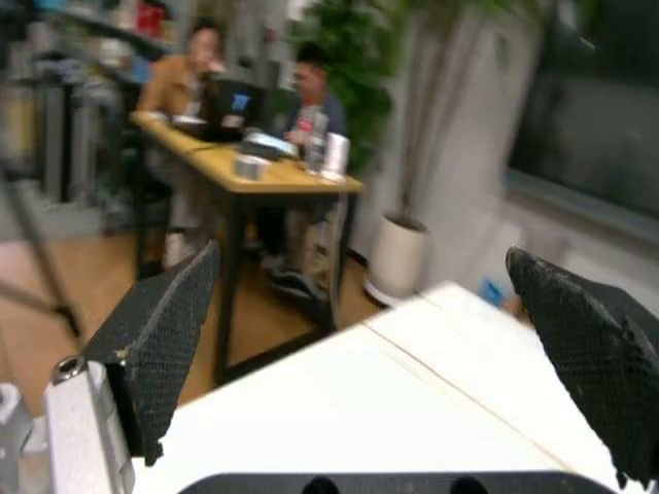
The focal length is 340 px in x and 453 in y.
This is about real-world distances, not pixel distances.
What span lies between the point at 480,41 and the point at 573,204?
3.176 feet

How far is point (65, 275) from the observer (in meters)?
1.861

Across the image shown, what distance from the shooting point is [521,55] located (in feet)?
6.739

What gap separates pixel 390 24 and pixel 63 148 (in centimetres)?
240.1

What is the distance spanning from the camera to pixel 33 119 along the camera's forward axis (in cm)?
221.2

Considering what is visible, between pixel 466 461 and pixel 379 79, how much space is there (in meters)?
2.392

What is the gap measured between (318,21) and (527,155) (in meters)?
1.605

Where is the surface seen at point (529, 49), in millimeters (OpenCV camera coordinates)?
(1232, -904, 2023)

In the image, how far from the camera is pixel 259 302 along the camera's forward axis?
7.032 ft

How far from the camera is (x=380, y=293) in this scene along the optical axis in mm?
2422

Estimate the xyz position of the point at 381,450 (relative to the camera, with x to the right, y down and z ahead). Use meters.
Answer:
(0.059, 0.169, 0.367)

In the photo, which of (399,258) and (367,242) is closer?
(399,258)

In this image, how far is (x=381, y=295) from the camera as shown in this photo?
7.924ft

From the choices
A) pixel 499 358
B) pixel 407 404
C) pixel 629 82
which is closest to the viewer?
pixel 407 404

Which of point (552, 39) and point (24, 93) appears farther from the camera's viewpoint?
point (24, 93)

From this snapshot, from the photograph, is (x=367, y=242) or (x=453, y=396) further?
(x=367, y=242)

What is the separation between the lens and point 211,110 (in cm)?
162.1

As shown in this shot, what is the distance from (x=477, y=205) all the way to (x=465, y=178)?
162 mm

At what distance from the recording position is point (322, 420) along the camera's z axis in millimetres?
385

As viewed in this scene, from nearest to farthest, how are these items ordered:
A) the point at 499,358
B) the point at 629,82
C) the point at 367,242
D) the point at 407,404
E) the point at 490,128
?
the point at 407,404
the point at 499,358
the point at 629,82
the point at 490,128
the point at 367,242

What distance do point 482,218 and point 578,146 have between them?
62.7cm

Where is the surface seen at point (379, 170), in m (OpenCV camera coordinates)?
(0.422, -0.475, 2.743)

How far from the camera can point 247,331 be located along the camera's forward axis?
187.6 centimetres
